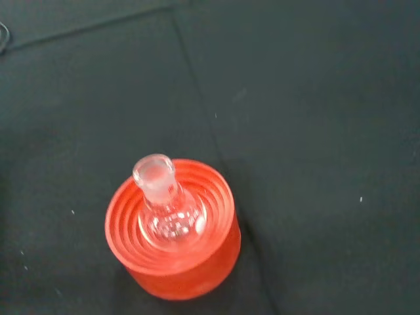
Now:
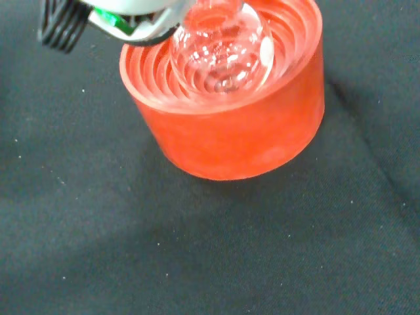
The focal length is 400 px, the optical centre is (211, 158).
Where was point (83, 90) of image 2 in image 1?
[72, 211]
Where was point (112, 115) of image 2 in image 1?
[95, 236]
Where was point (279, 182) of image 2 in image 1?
[207, 302]
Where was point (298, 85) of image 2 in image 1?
[217, 254]
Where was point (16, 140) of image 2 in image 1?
[21, 252]
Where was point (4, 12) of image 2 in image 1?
[4, 123]
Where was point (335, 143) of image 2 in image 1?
[244, 275]
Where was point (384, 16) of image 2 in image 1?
[285, 172]
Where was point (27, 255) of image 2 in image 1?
out of view
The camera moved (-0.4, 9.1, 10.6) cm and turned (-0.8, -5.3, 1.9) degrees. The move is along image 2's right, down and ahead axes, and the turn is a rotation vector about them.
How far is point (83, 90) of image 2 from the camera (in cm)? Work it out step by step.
In image 1: (72, 211)
Lens distortion: small
Without the rotation = (72, 211) rotated by (0.8, 5.3, -1.9) degrees = (114, 208)
Parallax in y = 208 - 90 = 118 px
Pixels from centre = 208 - 158 = 50 px
Depth = (focal length * move down - pixels from centre * move ahead) / parallax = (400 * 9.1 - 50 * 10.6) / 118 = (3640 - 530) / 118 = 3110 / 118 = 26.4 cm
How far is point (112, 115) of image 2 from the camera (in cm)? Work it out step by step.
In image 1: (95, 236)
Lens distortion: small
Without the rotation = (95, 236) rotated by (0.8, 5.3, -1.9) degrees = (137, 232)
Parallax in y = 232 - 115 = 117 px
Pixels from centre = 232 - 158 = 74 px
Depth = (focal length * move down - pixels from centre * move ahead) / parallax = (400 * 9.1 - 74 * 10.6) / 117 = (3640 - 784.4) / 117 = 2855.6 / 117 = 24.4 cm
